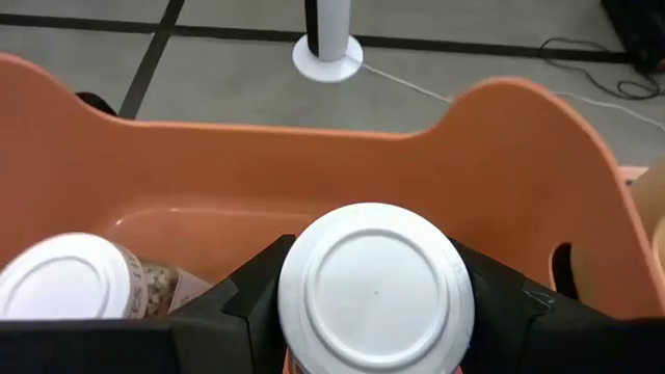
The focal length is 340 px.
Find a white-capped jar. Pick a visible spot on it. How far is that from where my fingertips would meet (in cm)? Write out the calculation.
Where the fingertips would meet: at (366, 249), depth ~ 11.0 cm
White-capped jar: at (375, 289), depth ~ 7.7 cm
Ahead = object depth - fingertip depth = 7.7 - 11.0 = -3.3 cm
Right of the fingertips ~ -0.1 cm
Down from the fingertips ~ 0.4 cm
Total distance = sqrt(ahead**2 + right**2 + down**2) = sqrt((-3.3)**2 + (-0.1)**2 + 0.4**2) = 3.3 cm
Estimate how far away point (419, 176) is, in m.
0.188
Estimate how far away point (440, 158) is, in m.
0.173
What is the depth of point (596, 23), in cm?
153.9
